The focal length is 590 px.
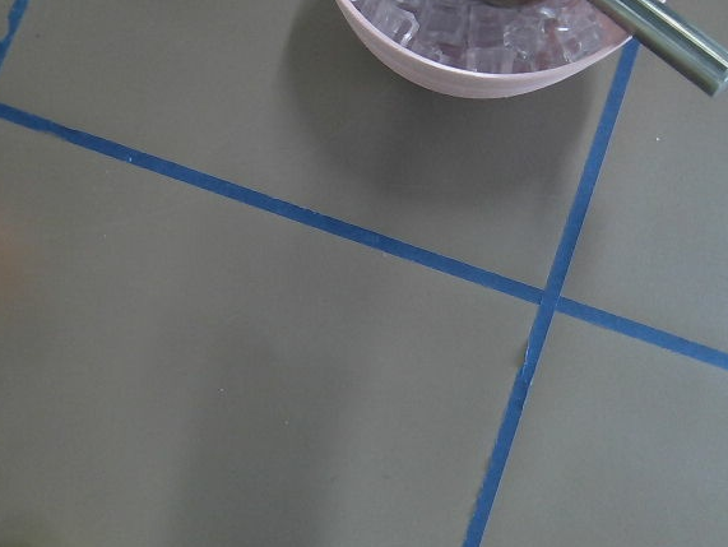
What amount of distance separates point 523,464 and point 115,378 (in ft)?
0.862

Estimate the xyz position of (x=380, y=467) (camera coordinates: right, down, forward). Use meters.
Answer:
(0.010, 0.121, 0.368)

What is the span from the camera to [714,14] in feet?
1.316

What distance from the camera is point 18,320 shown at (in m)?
0.375

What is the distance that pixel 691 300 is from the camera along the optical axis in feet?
1.250

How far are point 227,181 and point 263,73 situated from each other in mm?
78

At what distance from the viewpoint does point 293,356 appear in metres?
0.375

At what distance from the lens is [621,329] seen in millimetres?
378

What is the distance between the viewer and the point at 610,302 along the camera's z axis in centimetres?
38.0

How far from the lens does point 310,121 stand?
1.282 ft

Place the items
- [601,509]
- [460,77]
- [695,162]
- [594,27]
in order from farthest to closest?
[695,162]
[601,509]
[594,27]
[460,77]

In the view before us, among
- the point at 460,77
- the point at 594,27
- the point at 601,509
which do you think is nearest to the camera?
the point at 460,77

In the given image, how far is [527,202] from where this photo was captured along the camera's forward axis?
1.268 ft

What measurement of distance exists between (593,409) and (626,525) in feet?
0.238

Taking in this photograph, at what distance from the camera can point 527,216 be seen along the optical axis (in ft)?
1.265

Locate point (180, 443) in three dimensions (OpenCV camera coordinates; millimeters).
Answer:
(-115, 107, 369)

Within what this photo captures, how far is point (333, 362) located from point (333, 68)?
196mm

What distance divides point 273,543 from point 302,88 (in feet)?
0.960

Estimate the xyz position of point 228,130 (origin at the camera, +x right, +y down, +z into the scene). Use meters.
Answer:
(-0.090, -0.095, 0.390)

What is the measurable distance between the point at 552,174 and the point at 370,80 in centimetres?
13.5

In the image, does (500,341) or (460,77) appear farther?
(500,341)

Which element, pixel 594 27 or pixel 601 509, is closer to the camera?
pixel 594 27
